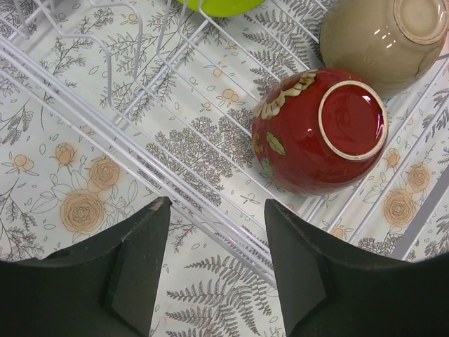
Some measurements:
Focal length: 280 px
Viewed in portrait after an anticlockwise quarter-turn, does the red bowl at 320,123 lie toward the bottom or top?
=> top
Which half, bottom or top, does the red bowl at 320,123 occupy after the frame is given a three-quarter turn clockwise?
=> top
